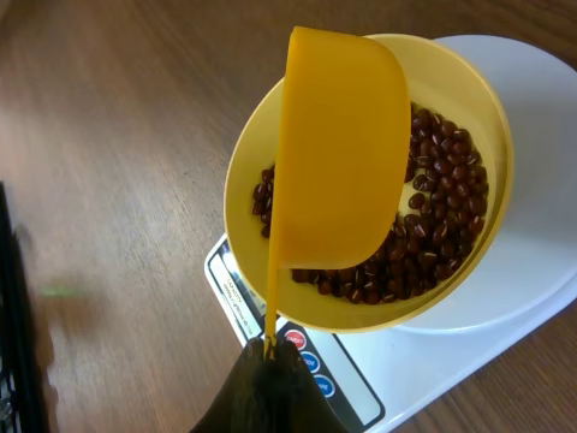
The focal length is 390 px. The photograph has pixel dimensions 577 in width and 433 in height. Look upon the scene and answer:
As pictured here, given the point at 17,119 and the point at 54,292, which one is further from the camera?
the point at 17,119

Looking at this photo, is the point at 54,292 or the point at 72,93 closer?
the point at 54,292

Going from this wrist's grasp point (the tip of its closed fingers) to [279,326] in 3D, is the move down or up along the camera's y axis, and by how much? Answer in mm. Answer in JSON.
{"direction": "down", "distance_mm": 30}

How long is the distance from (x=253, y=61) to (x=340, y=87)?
0.247m

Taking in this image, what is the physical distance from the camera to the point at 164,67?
386 mm

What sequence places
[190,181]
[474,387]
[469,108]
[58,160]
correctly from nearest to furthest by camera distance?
[469,108] < [474,387] < [190,181] < [58,160]

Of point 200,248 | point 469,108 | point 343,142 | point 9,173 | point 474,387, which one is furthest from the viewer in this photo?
point 9,173

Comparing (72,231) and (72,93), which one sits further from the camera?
(72,93)

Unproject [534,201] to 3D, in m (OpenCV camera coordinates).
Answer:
(0.097, -0.006, 0.157)

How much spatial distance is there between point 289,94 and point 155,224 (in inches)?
10.86

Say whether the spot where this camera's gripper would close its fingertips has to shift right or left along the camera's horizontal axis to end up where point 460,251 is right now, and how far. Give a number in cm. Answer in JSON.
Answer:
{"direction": "right", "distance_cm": 7.2}

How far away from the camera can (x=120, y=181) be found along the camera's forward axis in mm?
384

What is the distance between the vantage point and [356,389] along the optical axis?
0.195 metres

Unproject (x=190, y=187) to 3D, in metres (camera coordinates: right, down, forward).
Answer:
(-0.083, -0.025, 0.326)

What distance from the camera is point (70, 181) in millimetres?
439

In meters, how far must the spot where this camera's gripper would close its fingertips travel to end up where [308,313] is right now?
0.064

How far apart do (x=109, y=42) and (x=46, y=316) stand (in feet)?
1.061

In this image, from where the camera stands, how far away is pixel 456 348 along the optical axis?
0.174 meters

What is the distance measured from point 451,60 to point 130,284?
0.997 feet

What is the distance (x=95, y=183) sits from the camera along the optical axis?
1.340 ft

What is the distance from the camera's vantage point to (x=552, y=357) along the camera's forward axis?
6.86 inches

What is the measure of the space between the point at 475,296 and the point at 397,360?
0.050 metres

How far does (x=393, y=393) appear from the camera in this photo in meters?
0.185

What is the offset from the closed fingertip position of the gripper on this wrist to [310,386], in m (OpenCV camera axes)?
(0.007, -0.005, -0.026)

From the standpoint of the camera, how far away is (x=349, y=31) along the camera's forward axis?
0.273m

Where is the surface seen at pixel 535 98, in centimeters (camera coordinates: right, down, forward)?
(10.2, -4.9, 16.3)
